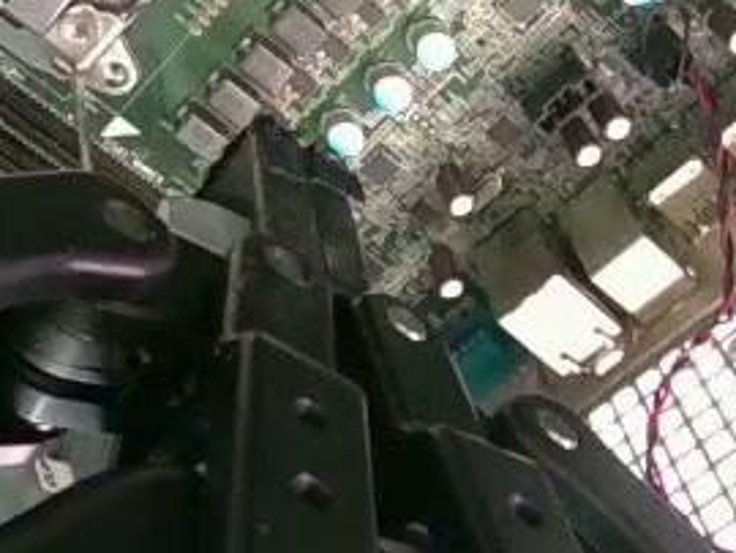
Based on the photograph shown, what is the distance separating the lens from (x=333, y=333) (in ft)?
0.379

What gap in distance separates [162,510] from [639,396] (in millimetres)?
167

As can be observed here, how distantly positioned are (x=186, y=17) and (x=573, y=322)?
103 mm

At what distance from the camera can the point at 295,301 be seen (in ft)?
0.384

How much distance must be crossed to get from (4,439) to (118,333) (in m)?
0.015

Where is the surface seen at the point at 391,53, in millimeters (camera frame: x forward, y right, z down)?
(228, 4, -47)

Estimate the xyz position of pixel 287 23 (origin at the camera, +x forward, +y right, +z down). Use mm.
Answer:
(215, -16, -51)

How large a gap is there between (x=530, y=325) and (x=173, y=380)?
5.27 inches

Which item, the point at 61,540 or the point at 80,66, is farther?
the point at 80,66

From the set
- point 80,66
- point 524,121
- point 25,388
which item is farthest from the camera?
point 524,121

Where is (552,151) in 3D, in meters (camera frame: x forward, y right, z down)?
(0.246, 0.040, -0.028)

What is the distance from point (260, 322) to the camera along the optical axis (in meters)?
0.108

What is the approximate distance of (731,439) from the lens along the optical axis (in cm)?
20.9

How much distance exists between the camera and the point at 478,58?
232 mm

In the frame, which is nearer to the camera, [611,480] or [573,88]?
[611,480]

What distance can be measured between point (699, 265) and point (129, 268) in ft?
0.532

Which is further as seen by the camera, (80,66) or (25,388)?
(80,66)

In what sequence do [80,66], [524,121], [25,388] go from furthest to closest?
[524,121], [80,66], [25,388]

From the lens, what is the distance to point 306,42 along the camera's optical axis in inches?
8.57

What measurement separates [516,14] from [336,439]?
0.509 ft

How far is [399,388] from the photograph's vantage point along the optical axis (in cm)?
11.2

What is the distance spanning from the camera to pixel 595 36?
0.762 feet

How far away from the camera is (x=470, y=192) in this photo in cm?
23.9
